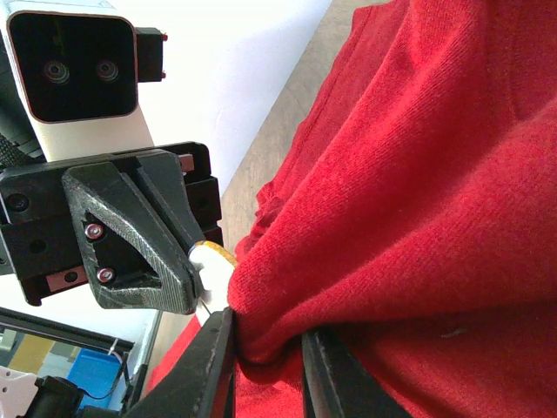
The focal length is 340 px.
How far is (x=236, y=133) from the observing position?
0.577 metres

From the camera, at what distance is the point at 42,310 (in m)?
0.756

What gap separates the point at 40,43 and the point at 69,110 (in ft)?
0.085

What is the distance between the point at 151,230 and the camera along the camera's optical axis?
119mm

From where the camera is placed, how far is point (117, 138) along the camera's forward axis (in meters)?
0.163

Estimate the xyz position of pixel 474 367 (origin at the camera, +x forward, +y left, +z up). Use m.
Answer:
(0.083, -0.049, -0.039)

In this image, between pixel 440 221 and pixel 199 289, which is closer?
pixel 440 221

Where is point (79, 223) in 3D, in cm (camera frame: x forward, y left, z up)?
(14.2, 8.3, -0.6)

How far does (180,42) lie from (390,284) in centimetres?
52.7

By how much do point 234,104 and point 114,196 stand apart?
45.3cm

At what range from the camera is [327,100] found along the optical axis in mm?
275

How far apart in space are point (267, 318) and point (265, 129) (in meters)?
0.403

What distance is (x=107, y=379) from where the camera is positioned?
2.506ft

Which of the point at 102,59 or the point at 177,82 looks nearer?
the point at 102,59

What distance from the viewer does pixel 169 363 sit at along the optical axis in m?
0.406

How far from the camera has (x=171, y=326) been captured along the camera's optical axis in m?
0.510

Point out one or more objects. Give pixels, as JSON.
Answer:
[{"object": "shirt", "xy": [418, 174]}]

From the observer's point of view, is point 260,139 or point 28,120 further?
point 260,139
